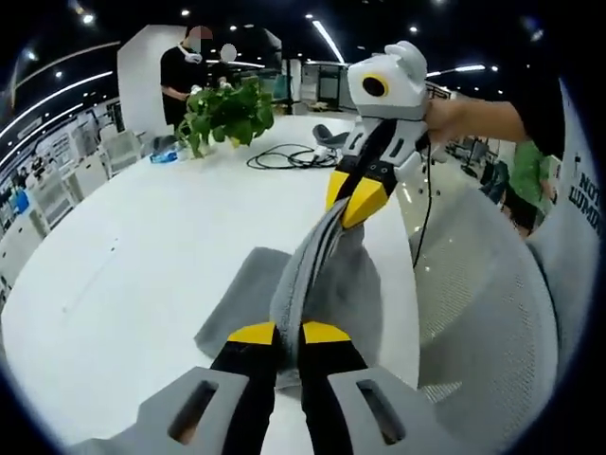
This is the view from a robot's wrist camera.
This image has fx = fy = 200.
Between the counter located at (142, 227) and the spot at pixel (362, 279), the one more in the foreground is the spot at pixel (362, 279).
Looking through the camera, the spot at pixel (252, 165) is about 61.6 centimeters away.
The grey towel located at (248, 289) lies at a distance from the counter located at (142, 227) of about 31.9 centimeters.
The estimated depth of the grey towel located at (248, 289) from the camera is 26.8 centimeters.
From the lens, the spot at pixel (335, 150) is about 69.9 centimeters away.
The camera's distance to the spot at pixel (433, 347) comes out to 19.1 centimeters.
